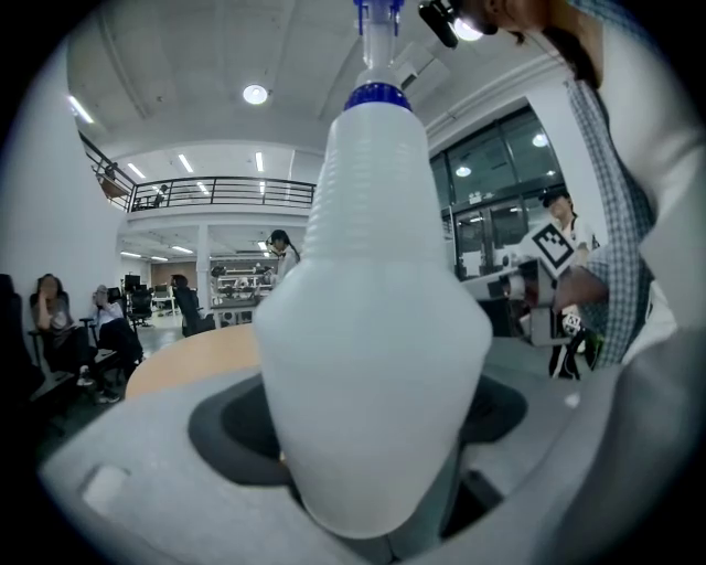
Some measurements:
sensor-to-spot at (460, 272) distance: 2.93 meters
the spray bottle at (368, 254) distance from lens: 0.06 meters
the spot at (245, 160) range from camera: 3.62 meters
depth to the spot at (221, 215): 2.56 meters
